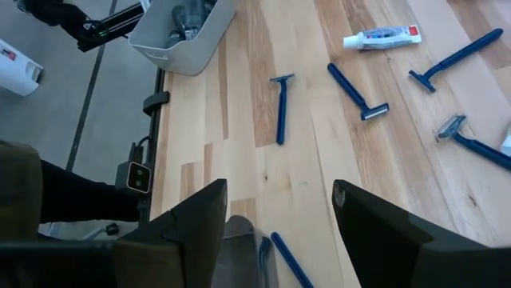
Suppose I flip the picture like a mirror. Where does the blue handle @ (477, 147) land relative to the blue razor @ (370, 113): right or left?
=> left
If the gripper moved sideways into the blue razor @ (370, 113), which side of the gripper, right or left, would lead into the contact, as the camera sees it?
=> right
